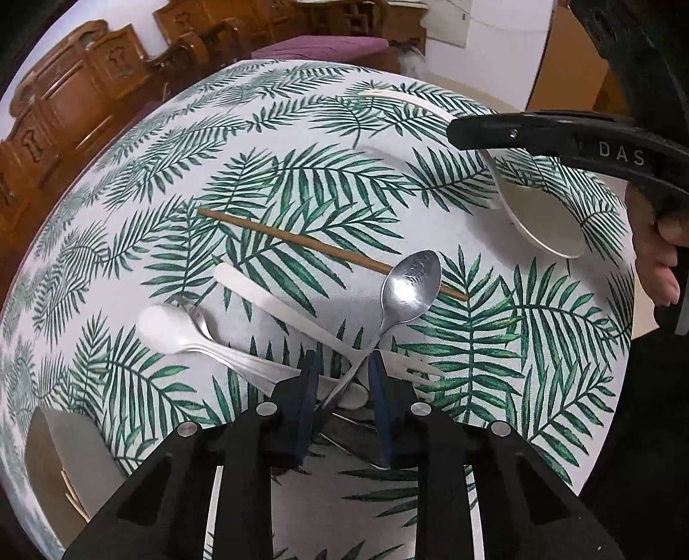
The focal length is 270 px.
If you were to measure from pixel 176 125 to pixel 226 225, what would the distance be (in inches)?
11.05

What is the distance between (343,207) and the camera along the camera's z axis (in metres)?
0.178

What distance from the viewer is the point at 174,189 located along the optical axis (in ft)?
0.681

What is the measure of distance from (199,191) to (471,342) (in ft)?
0.798

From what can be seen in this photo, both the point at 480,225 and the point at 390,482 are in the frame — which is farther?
the point at 480,225

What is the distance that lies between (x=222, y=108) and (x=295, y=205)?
0.256 m

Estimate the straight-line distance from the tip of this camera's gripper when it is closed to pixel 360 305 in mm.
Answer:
34

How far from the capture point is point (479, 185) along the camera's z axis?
18.3cm

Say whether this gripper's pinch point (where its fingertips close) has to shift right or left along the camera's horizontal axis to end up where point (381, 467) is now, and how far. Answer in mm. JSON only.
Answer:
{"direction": "right", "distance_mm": 19}

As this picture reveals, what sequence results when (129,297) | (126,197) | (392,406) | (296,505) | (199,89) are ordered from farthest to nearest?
(199,89) → (126,197) → (129,297) → (296,505) → (392,406)

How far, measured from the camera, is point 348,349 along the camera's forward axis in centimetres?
13.7

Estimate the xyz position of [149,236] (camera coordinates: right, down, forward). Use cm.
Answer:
(-17.3, -5.0, 18.5)

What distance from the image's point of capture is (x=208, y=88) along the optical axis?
339 mm

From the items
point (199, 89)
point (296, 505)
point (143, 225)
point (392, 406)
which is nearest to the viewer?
point (392, 406)

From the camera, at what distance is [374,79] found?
0.923 ft

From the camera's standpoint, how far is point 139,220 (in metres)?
0.197

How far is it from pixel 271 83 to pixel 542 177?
0.390m

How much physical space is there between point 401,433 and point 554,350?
13.0 centimetres

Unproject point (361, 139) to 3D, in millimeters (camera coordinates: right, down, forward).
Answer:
(16, -140, 212)

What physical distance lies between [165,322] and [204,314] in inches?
1.14

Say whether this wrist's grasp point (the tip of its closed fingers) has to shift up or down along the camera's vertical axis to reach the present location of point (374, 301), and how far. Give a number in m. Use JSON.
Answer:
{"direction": "up", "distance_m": 0.030}

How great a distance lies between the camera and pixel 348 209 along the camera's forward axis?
177 millimetres

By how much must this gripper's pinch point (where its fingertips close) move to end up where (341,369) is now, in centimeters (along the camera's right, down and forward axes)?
(-0.1, 0.5, 0.3)

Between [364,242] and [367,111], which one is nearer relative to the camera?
[364,242]

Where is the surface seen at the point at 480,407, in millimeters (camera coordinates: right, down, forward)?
(74, 62, 119)

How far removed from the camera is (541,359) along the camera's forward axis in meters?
0.126

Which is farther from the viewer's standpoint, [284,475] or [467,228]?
[467,228]
